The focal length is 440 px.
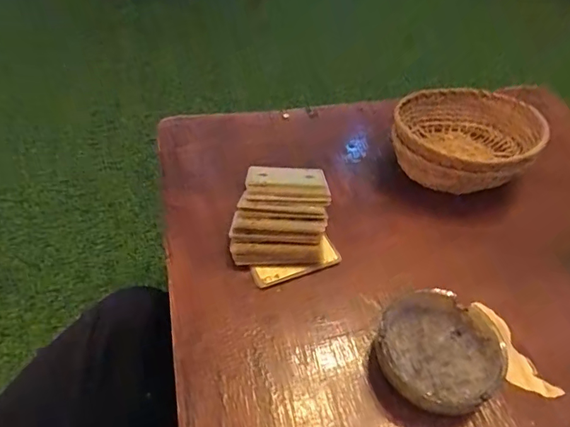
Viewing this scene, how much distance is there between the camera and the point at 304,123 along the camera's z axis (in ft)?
1.974

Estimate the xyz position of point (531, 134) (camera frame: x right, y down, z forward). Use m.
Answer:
(0.289, -0.093, 0.520)

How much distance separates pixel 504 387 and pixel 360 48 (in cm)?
84.3

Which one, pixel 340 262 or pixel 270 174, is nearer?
pixel 340 262

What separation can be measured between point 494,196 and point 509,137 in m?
0.086

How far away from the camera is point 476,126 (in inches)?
21.80

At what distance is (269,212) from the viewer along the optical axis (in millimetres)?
444

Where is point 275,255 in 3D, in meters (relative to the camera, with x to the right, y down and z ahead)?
(-0.009, 0.040, 0.427)

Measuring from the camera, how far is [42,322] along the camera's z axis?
711 mm

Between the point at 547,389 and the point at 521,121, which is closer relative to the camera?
the point at 547,389

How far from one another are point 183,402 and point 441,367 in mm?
210

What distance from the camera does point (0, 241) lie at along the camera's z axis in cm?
81.1

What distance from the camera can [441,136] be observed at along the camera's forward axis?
551 mm

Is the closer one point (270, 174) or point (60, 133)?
point (270, 174)

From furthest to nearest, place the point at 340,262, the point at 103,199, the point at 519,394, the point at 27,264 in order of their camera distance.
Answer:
the point at 103,199, the point at 27,264, the point at 340,262, the point at 519,394

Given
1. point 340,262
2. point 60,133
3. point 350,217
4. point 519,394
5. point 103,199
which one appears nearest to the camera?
point 519,394

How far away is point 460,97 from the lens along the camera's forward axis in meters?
0.545

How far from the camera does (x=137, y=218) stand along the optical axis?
85.8 centimetres

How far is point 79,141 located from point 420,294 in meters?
0.876

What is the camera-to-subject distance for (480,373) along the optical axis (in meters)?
0.359

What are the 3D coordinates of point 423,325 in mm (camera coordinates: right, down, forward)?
(122, 98, 391)

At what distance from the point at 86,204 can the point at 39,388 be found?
1.553 feet

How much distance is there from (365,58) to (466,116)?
0.576m
